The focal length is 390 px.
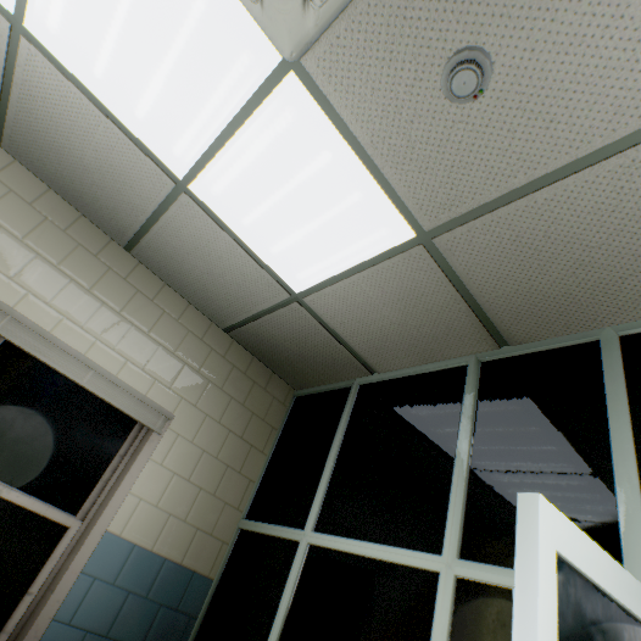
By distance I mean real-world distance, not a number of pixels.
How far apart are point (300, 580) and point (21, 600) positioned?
1.62 m

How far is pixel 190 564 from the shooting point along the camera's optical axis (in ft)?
8.77

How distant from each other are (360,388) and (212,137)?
2.09 meters

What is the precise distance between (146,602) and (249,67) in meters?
3.13

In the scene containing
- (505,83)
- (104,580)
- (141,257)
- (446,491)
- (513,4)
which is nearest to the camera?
(513,4)

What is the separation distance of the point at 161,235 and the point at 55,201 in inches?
32.0

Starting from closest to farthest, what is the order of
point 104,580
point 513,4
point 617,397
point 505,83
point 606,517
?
point 513,4
point 505,83
point 606,517
point 617,397
point 104,580

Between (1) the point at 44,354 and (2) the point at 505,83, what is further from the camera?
(1) the point at 44,354

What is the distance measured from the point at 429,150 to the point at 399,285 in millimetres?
808

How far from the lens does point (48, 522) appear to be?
2.27 m

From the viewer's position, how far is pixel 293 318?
292 cm

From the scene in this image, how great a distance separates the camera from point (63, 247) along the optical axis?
267 centimetres

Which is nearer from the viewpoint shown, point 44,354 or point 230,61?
point 230,61

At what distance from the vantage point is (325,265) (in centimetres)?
241

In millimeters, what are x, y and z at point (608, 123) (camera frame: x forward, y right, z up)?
(1477, 1015, 692)

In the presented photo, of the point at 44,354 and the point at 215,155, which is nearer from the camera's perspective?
the point at 215,155

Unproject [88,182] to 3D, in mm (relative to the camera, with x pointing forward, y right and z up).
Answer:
(2528, -1529, 903)

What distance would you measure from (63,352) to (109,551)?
1308 mm

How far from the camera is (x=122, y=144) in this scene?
221 centimetres

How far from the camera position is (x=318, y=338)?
9.84 ft

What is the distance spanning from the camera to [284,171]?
2.02m

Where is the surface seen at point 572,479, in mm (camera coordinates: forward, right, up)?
(1751, 1106, -706)

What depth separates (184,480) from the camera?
281 cm
